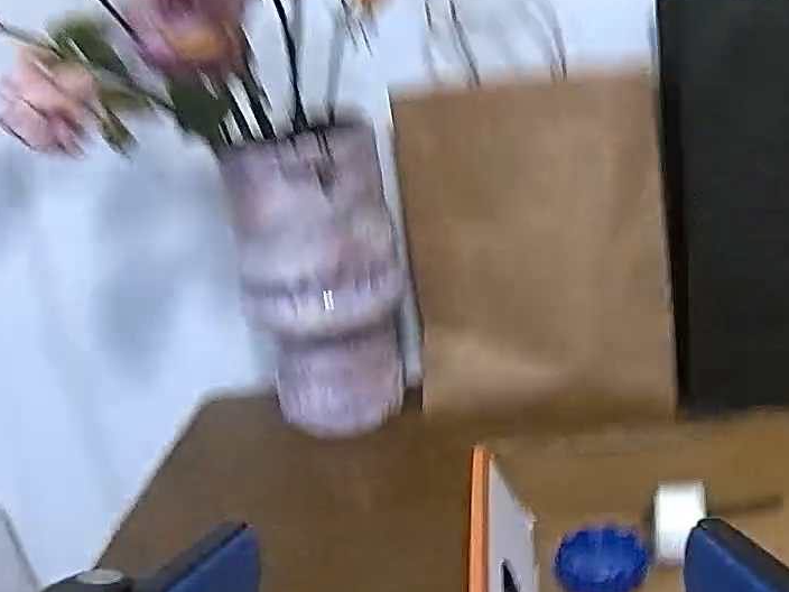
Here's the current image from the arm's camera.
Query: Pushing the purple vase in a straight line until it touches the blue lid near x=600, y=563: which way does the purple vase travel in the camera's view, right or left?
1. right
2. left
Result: 1. right
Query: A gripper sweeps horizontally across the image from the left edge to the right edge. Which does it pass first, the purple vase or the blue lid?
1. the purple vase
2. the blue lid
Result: 1. the purple vase
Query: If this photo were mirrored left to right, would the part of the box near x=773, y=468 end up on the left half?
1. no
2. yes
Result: 2. yes
